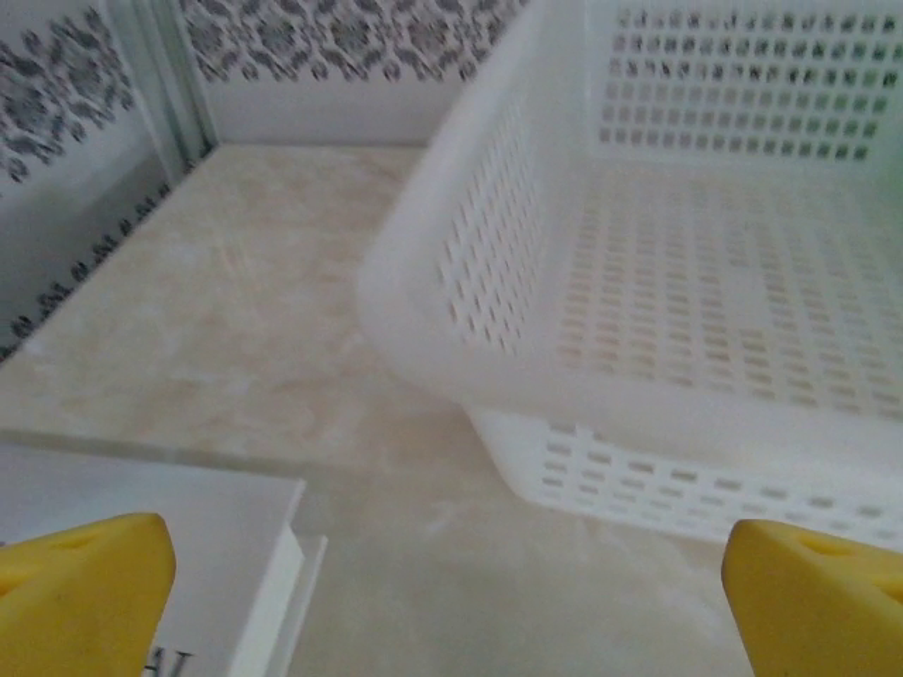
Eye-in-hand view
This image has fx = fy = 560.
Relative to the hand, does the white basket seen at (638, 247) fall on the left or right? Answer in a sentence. To reach the white basket, the hand has to go right.
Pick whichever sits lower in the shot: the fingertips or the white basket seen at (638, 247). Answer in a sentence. The fingertips are lower in the shot.
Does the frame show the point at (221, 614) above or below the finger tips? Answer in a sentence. The point at (221, 614) appears below the finger tips in the frame.
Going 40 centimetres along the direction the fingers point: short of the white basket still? Nope
